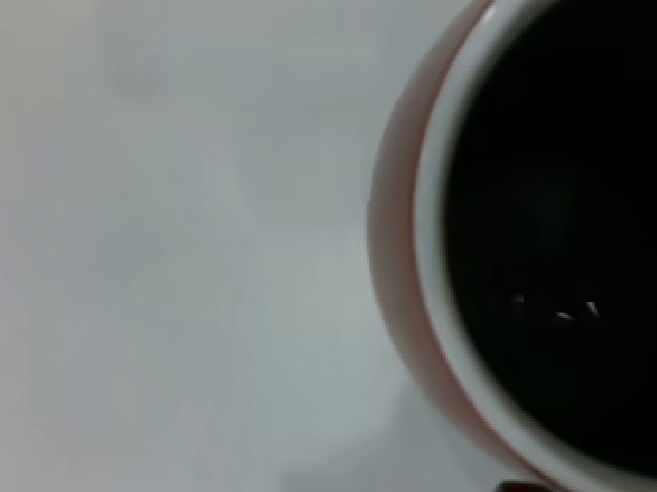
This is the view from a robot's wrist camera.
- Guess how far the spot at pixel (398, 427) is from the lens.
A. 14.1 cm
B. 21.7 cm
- B.
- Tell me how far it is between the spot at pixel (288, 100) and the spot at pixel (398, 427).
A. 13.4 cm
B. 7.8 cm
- B.
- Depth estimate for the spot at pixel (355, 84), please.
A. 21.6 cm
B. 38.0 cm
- A.
